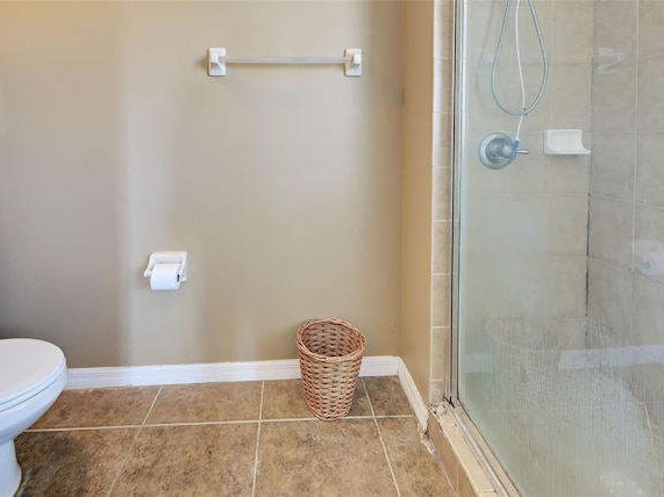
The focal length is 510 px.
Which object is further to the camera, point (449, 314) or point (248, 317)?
point (248, 317)

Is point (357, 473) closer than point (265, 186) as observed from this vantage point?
Yes

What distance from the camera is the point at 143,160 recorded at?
205 centimetres

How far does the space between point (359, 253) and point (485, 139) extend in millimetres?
768

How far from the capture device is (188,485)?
153 cm

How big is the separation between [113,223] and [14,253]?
0.40m

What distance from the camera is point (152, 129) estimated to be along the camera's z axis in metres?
2.04

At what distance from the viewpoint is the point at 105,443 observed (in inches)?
68.8

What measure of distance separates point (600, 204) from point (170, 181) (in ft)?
5.13

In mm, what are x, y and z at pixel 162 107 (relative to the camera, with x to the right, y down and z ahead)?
(-666, -555, 2031)

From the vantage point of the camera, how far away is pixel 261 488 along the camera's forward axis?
1507 mm

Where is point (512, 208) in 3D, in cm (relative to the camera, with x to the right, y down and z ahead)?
(55, -12, 155)

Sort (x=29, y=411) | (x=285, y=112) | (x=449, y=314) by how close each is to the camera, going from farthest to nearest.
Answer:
(x=285, y=112)
(x=449, y=314)
(x=29, y=411)

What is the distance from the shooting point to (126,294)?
210 centimetres

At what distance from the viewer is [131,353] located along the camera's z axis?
7.01 ft

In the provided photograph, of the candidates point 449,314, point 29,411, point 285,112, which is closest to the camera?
point 29,411

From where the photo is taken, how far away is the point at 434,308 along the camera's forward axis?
1.71 meters

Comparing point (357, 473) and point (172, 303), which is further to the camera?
point (172, 303)

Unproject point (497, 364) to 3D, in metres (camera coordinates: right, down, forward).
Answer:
(0.49, 0.34, 1.52)

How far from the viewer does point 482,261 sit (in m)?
1.60

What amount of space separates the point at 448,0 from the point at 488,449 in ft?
4.51

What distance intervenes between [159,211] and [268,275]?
0.50 m

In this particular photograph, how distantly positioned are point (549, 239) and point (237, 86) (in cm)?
130
